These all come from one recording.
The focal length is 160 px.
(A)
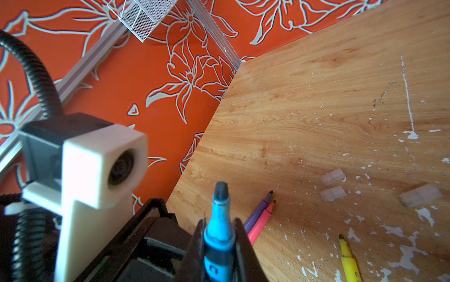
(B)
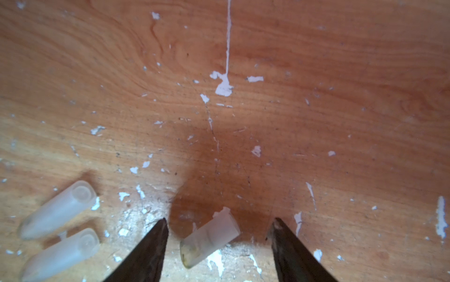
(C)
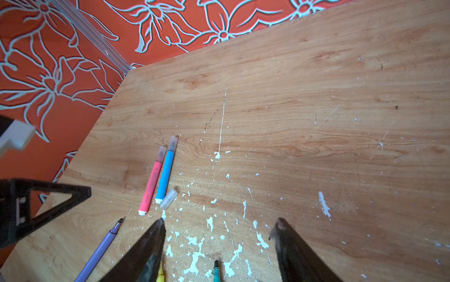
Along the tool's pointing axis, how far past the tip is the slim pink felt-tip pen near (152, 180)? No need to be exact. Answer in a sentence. I'd say 19 centimetres.
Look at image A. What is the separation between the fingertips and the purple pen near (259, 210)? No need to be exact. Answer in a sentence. I'd put it at 25 centimetres.
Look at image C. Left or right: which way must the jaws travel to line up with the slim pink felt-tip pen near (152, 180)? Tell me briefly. Left, no doubt.
